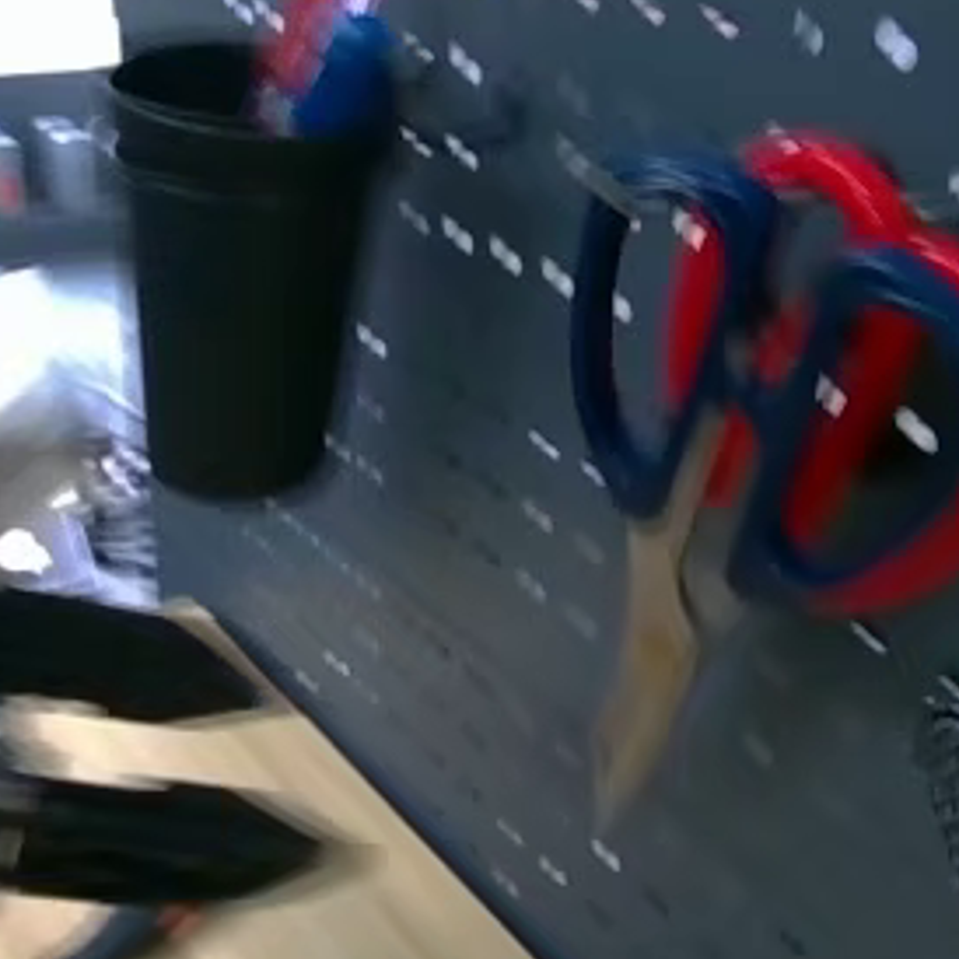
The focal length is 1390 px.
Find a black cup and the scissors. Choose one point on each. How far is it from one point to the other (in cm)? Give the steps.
Black cup: pixel (288, 218), depth ≈ 34.6 cm
Scissors: pixel (757, 446), depth ≈ 26.6 cm
Gap across the image ≈ 11.4 cm
Depth gap = 34.6 - 26.6 = 8.0 cm
Total distance = √(gap across the image² + depth gap²) = √(11.4² + 8.0²) = 13.9 cm
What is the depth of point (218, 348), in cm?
37.1
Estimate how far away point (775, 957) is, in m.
0.36
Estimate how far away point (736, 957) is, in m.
0.38
